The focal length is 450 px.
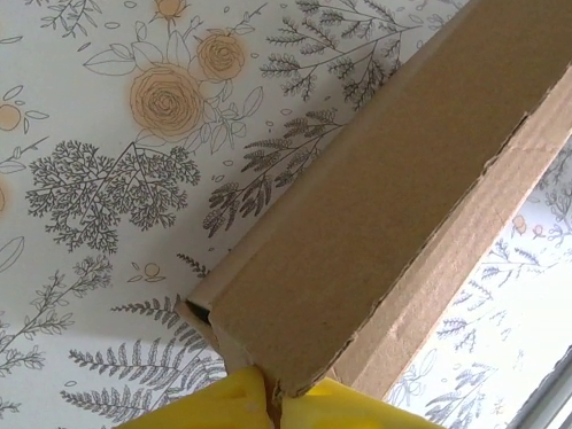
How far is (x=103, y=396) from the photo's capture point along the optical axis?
8.67 inches

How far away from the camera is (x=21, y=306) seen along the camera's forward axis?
8.23 inches

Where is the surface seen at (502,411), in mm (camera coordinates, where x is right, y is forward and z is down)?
(152, 314, 138)

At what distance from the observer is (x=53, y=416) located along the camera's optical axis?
8.31 inches

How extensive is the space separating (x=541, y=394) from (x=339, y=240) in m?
0.316

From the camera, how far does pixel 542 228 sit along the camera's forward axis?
33.8 centimetres

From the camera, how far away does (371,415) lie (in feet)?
0.230

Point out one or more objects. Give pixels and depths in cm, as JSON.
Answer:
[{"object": "box", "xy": [412, 169], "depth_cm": 10.2}]

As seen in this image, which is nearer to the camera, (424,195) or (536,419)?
(424,195)

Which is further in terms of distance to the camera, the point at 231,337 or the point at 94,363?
the point at 94,363

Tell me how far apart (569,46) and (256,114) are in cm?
17.3

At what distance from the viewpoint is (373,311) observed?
86mm

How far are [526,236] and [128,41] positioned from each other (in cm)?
29.7

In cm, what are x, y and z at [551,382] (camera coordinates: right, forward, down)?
(19.7, 33.3, 12.5)

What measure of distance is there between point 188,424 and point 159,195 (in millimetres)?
181

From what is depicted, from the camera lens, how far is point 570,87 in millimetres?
114

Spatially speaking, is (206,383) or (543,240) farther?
(543,240)

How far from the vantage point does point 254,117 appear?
25.9 centimetres
